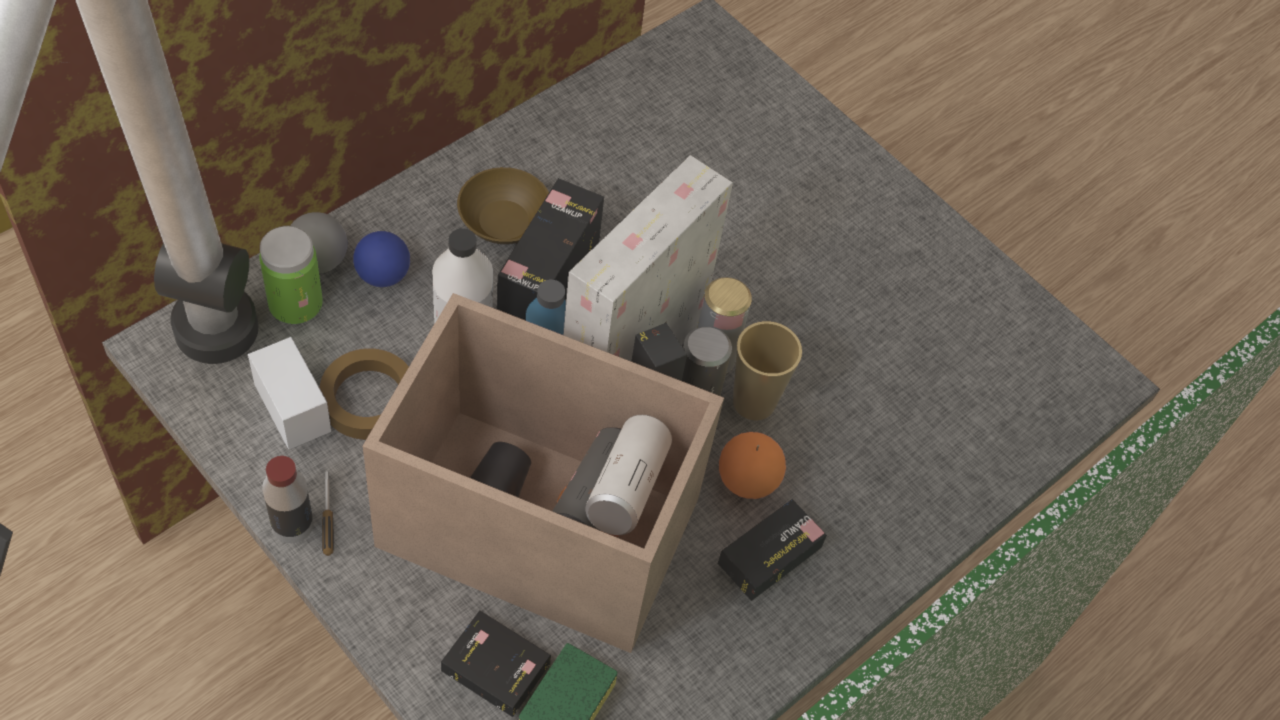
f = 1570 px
Along the viewing direction, how far away is pixel (x=558, y=444)? -> About 5.8 feet
Depth to pixel (x=245, y=458), please. -> About 5.7 feet
how far apart pixel (x=990, y=120) and the can at (x=629, y=475) -> About 5.9 feet
